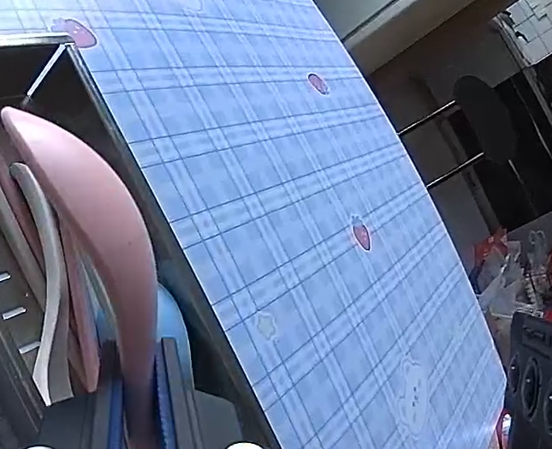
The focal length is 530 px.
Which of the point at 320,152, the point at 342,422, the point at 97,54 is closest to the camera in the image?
the point at 97,54

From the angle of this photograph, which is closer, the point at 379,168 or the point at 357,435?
the point at 357,435

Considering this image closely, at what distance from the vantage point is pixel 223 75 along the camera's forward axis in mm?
390

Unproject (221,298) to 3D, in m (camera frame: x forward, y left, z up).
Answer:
(0.292, 0.030, -0.041)

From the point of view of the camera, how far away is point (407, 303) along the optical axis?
1.509 feet

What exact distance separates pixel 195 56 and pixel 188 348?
9.23 inches

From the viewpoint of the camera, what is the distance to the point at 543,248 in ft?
10.326

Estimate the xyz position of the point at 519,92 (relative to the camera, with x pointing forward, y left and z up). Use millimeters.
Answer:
(3265, -1704, 857)

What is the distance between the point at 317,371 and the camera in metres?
0.330

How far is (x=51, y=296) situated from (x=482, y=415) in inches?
18.99

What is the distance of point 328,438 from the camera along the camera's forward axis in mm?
314

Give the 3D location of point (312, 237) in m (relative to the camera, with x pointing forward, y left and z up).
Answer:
(0.385, -0.027, -0.009)

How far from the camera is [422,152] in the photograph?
2946 mm

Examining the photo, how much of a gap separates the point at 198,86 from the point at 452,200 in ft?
10.009

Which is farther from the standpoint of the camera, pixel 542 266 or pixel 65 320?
pixel 542 266

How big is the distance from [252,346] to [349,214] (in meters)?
0.182

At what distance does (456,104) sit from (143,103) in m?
1.269

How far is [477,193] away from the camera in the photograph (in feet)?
11.536

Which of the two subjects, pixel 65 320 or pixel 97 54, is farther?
pixel 97 54

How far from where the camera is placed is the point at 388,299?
0.437m

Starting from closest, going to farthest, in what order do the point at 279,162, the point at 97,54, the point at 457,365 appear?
the point at 97,54 < the point at 279,162 < the point at 457,365

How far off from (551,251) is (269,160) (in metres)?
3.225

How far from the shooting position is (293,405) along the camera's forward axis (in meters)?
0.302
